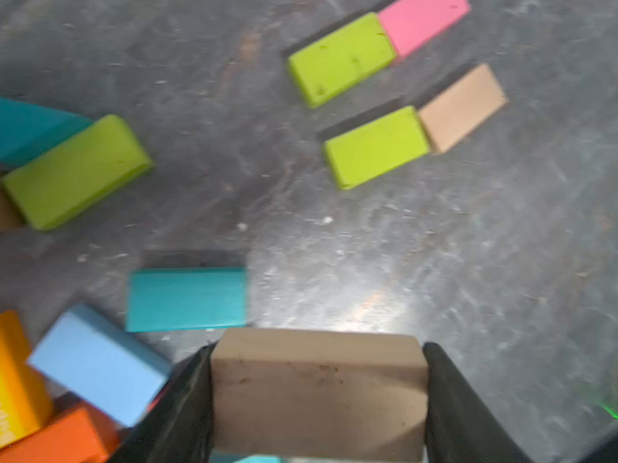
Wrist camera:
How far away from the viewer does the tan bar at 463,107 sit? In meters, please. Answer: 0.200 m
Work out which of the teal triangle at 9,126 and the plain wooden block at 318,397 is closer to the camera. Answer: the plain wooden block
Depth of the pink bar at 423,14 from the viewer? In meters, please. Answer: 0.197 m
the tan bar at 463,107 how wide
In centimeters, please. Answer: 3.0 cm
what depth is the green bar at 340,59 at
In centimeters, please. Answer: 18.6 cm
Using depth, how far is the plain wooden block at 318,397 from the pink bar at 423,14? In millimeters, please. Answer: 206 mm
